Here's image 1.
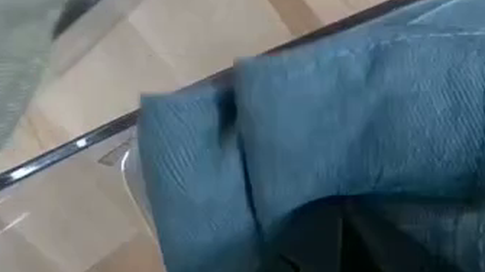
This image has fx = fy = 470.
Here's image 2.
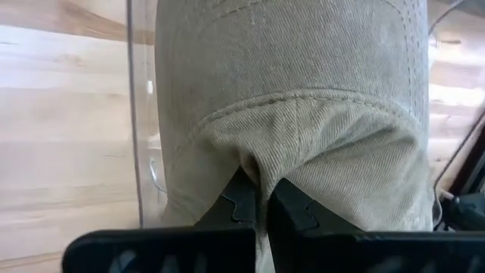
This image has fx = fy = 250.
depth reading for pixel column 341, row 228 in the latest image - 60 millimeters
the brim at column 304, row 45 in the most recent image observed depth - 95 millimeters
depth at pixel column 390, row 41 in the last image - 102 millimeters
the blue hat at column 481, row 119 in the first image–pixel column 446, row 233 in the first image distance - 26 millimeters
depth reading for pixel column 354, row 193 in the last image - 98 millimeters
